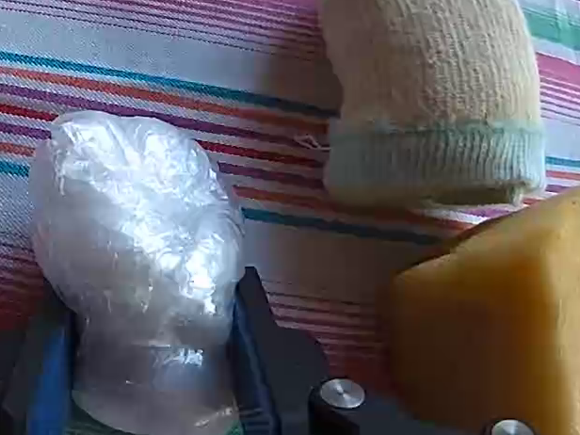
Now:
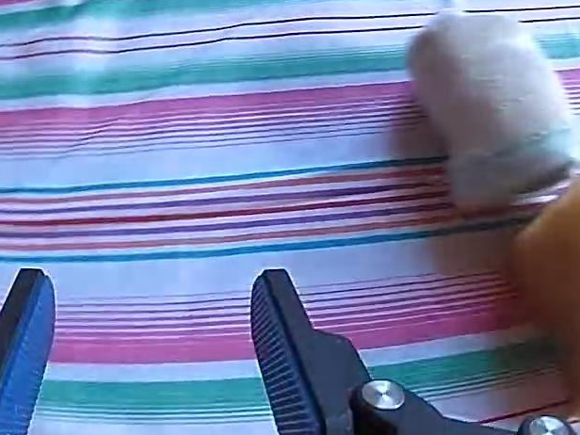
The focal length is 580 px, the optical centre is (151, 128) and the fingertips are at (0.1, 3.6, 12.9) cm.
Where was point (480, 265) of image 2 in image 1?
[343, 288]
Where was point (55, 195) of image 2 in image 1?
out of view
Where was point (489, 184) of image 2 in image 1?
[390, 172]
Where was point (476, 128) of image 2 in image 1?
[393, 81]
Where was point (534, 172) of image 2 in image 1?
[466, 179]
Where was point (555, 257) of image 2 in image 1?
[469, 316]
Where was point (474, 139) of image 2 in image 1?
[383, 98]
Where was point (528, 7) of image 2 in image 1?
out of view
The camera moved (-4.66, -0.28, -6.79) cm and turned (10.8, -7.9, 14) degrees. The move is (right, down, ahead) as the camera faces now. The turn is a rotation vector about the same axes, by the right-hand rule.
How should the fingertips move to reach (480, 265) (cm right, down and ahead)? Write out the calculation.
In image 1: (343, 288)
Lens distortion: too large to triangulate
Depth by eye ≈ 18.1 cm
Right of the camera ≈ 11.9 cm
Down from the camera ≈ 4.9 cm
From the fingertips = (right, down, depth) − fingertips = (11.9, 4.9, 18.1) − (0.1, 3.6, 12.9) = (11.8, 1.3, 5.2) cm
Would the fingertips close on that exact spot? no
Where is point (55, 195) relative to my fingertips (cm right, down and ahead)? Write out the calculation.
In image 1: out of view, so can't triangulate
Depth by eye ≈ 22.9 cm
Right of the camera = (x − centre x) × depth ÷ focal length = (55 − 151) × 22.9 ÷ 580 = -3.8 cm
Down from the camera = (y − centre y) × depth ÷ focal length = (195 − 128) × 22.9 ÷ 580 = 2.6 cm
From the fingertips = (right, down, depth) − fingertips = (-3.8, 2.6, 22.9) − (0.1, 3.6, 12.9) = (-3.9, -1.0, 10.0) cm
Would the fingertips close on that exact spot? no
